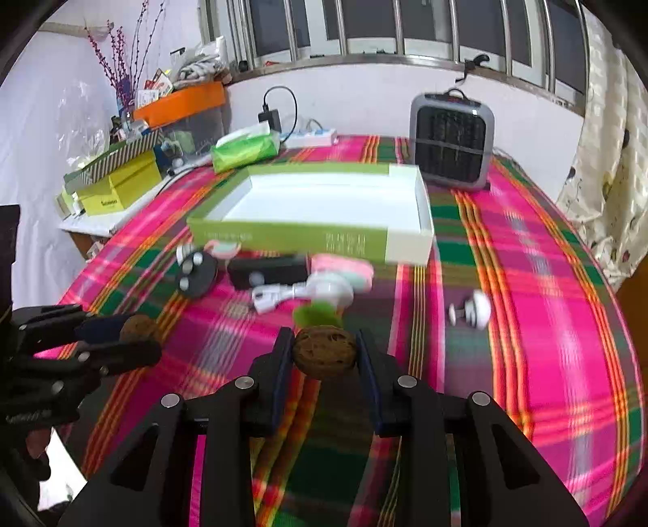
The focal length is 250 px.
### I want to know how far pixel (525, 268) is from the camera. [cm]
18.5cm.

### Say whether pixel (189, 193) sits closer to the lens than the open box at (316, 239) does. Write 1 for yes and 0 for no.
0

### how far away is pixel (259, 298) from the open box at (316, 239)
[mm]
69mm.

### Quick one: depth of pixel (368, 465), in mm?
101mm.

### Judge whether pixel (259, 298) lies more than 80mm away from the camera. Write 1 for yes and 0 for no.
1

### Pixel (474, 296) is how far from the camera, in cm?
14.6cm.

